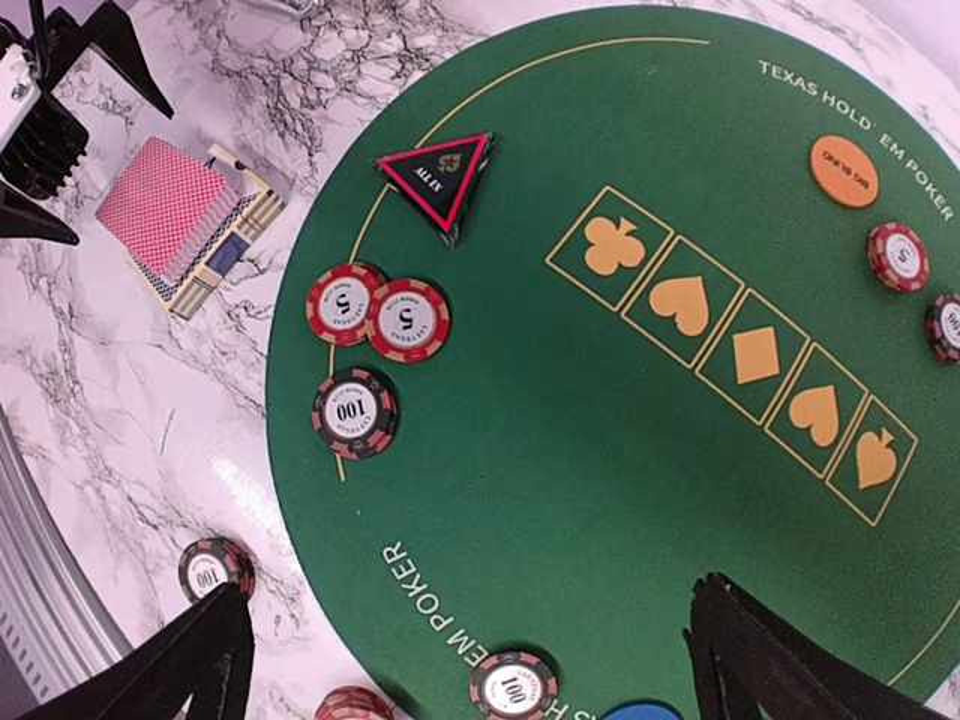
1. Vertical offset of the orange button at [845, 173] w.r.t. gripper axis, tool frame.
Jog 8.1cm up.
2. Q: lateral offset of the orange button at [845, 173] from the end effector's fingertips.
For the orange button at [845, 173]: 22.4cm right.
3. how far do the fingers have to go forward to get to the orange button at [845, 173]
19.8cm along the approach axis.
